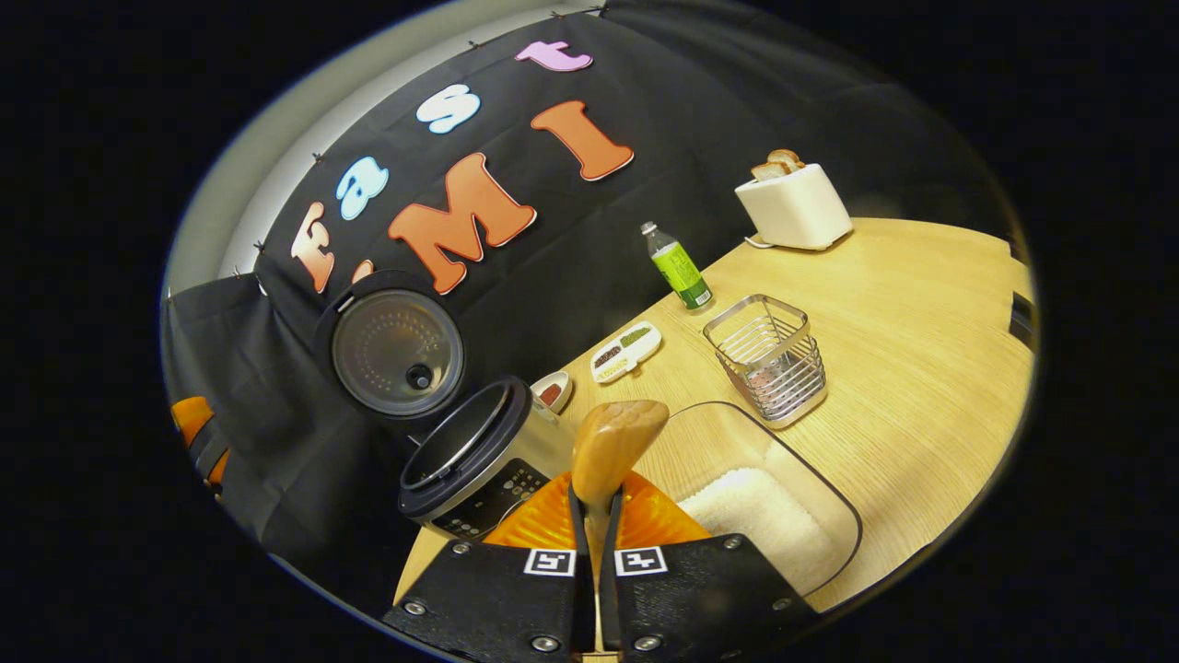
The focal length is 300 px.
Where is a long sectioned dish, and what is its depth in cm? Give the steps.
Location: (626, 350)
Opposite edges: (593, 377), (657, 328)
Apparent size = sqrt((657 - 593)^2 + (377 - 328)^2) = 81 px
Real size ≈ 16.8 cm
Depth = focal length * real size / apparent size = 300 * 16.8 / 81 = 62.2 cm
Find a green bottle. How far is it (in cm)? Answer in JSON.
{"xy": [678, 267], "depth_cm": 50.4}
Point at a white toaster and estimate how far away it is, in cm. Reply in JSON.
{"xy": [794, 207], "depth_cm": 35.4}
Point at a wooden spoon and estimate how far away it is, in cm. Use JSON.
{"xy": [612, 445], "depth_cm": 9.7}
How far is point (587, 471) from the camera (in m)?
0.10
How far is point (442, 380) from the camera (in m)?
0.39
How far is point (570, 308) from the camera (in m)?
0.74
